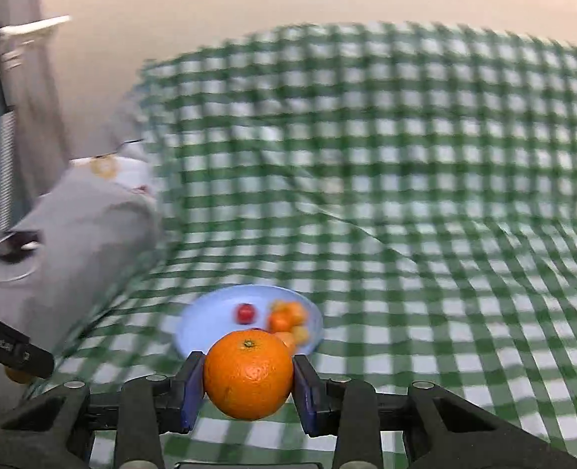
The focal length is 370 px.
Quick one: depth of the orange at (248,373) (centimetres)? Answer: ~11.3 centimetres
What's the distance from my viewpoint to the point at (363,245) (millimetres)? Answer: ~690 millimetres
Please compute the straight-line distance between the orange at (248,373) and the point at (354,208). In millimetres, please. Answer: ~683 millimetres
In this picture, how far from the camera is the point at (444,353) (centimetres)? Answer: ~43.4 centimetres
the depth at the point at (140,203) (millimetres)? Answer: ~694 millimetres
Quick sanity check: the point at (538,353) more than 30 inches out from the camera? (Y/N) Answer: N
